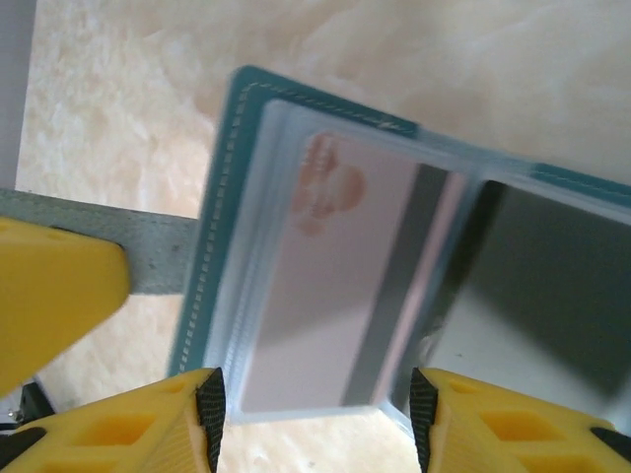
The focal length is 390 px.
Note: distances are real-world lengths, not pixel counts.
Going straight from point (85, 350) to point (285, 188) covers 305 millimetres.
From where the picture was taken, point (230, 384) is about 111 millimetres away.
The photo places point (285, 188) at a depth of 95 millimetres.
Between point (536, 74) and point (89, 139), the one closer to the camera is point (536, 74).
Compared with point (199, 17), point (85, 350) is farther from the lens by 102 millimetres.
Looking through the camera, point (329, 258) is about 107 millimetres away.
